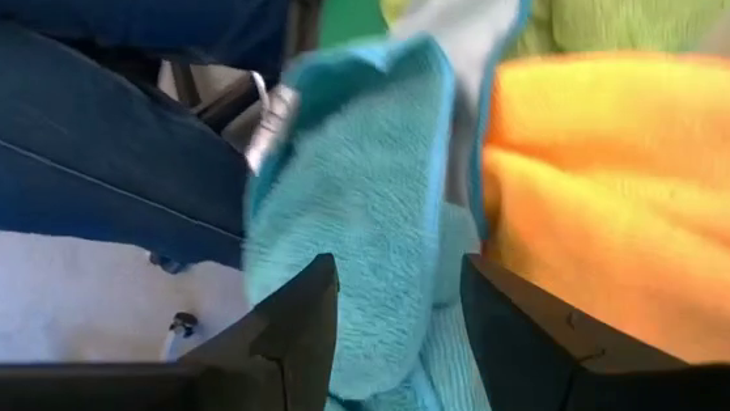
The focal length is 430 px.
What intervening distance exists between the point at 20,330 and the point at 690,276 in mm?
1450

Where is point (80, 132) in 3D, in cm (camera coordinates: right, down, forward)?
(-26.9, -6.9, 40.1)

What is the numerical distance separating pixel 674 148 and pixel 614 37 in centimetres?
9.4

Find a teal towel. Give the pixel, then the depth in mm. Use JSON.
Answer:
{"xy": [353, 216], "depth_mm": 153}

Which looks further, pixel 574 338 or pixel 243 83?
pixel 243 83

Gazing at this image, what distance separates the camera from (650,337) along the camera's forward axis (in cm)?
13.6

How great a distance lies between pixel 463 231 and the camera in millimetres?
146

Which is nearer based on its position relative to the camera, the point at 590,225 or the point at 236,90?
the point at 590,225

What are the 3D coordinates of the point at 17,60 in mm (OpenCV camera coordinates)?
(-325, -135, 396)

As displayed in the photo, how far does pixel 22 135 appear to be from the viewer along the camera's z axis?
0.380 metres

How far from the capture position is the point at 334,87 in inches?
6.65

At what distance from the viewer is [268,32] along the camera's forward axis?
478 mm

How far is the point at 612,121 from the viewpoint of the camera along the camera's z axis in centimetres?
14.7

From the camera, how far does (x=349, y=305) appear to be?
141mm

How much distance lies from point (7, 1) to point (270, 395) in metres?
0.523

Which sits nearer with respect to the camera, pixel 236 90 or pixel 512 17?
pixel 512 17

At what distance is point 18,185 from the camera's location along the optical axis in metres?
0.388

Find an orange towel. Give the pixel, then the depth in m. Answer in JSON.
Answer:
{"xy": [640, 190], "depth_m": 0.141}

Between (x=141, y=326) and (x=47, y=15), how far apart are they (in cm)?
84.7
